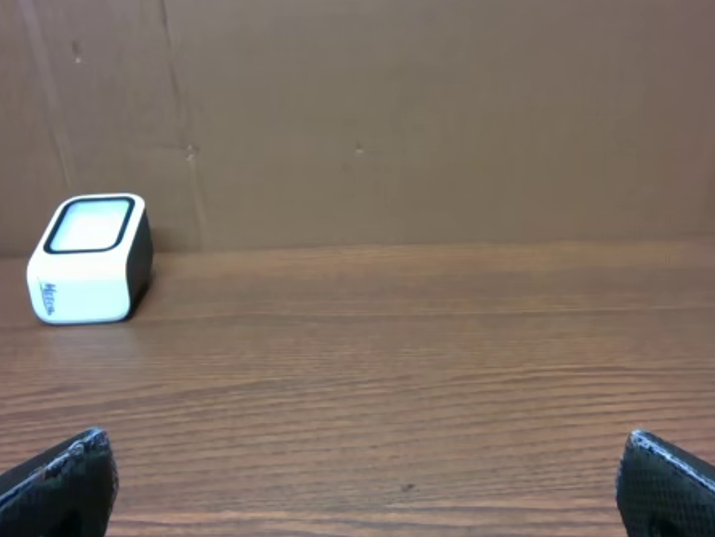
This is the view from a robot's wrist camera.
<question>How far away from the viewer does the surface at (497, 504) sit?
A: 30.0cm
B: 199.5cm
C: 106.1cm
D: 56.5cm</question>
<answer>A: 30.0cm</answer>
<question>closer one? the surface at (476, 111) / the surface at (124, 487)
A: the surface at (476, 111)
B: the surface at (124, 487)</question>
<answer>B: the surface at (124, 487)</answer>
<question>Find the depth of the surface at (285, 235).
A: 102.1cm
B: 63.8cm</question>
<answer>B: 63.8cm</answer>
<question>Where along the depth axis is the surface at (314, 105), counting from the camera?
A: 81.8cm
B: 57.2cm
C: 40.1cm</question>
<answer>B: 57.2cm</answer>
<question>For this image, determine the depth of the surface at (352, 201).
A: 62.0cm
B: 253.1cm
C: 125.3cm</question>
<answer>A: 62.0cm</answer>
